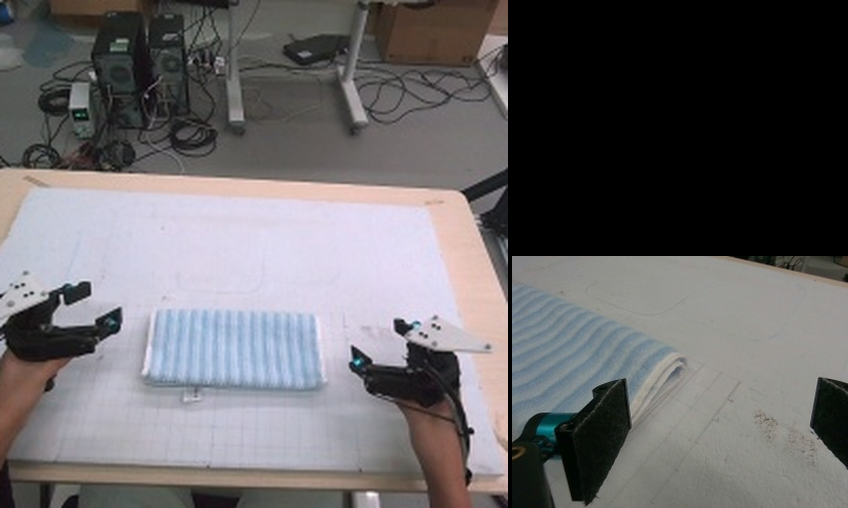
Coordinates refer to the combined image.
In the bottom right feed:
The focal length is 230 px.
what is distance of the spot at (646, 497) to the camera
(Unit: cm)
13.8cm
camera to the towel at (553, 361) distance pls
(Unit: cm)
22.5cm
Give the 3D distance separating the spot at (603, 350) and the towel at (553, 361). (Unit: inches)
2.0in
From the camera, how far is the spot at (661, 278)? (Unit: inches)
14.1in
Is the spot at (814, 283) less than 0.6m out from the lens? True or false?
true
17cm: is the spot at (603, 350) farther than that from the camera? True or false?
true
